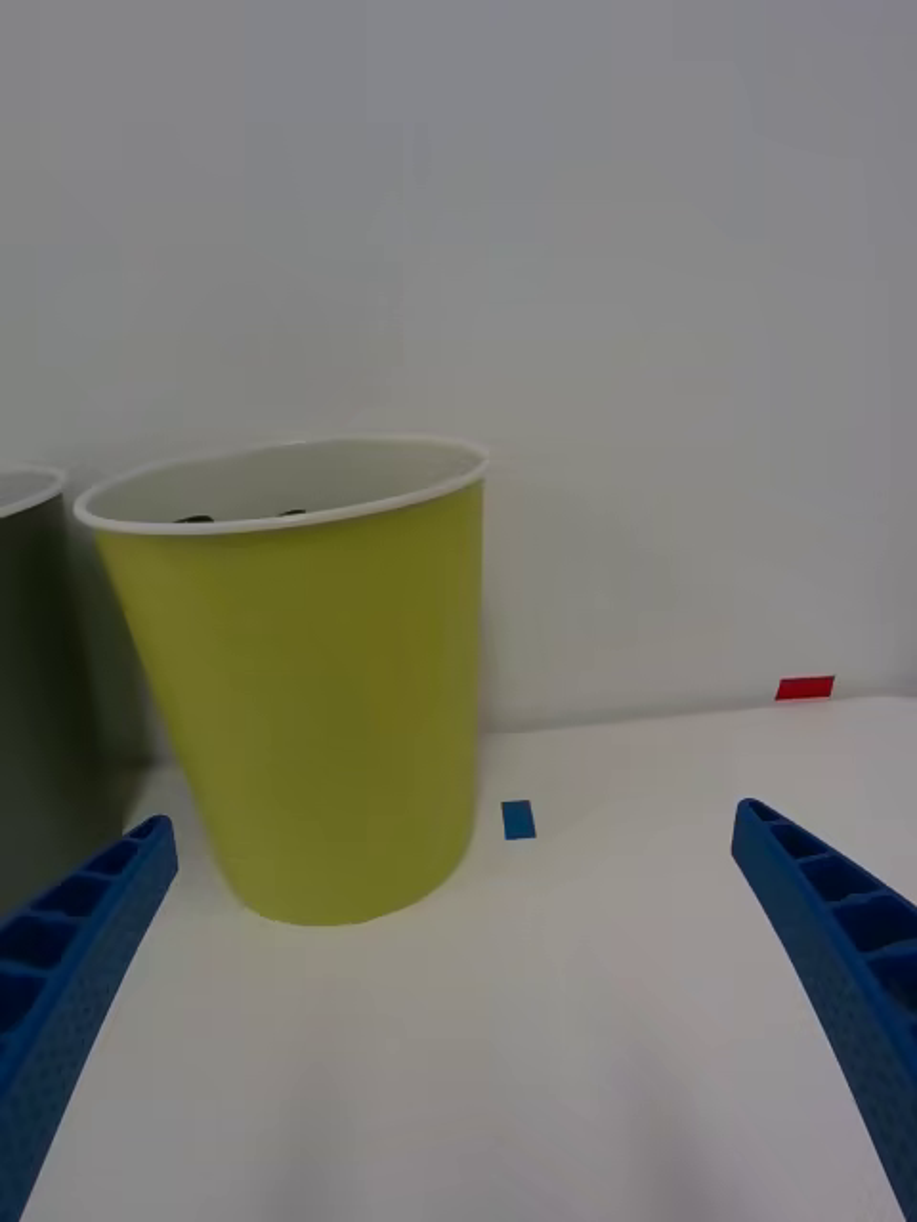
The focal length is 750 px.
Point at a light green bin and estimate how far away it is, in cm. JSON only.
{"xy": [316, 688], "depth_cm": 33.4}
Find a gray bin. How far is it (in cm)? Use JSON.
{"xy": [33, 667], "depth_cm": 38.3}
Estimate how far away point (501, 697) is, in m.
0.56
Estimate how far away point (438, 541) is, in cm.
33.3
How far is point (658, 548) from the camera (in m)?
0.53
